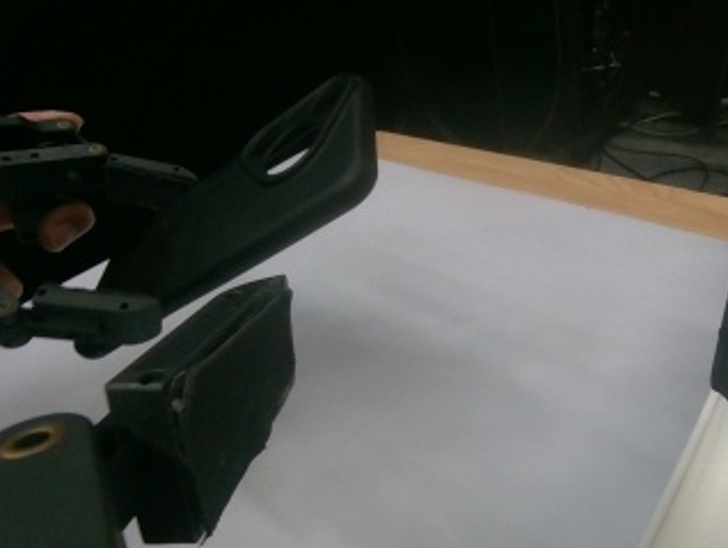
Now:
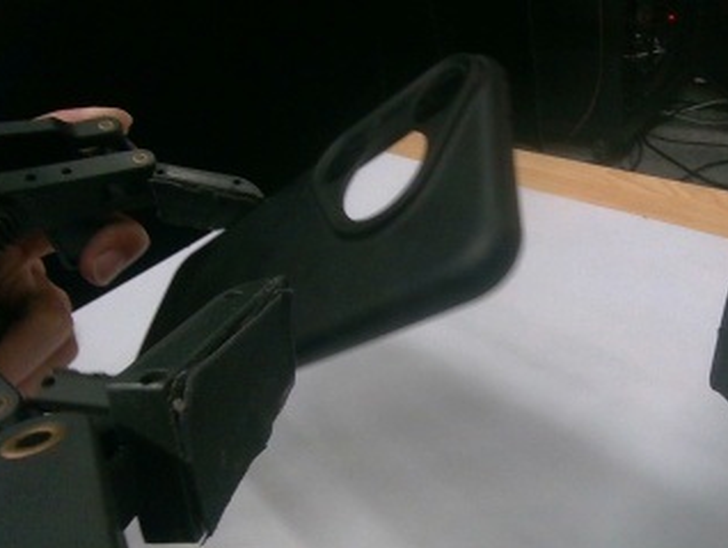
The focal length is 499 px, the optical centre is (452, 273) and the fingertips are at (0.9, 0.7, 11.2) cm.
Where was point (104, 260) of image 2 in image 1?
[59, 231]
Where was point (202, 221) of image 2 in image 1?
[146, 199]
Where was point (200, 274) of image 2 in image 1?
[144, 239]
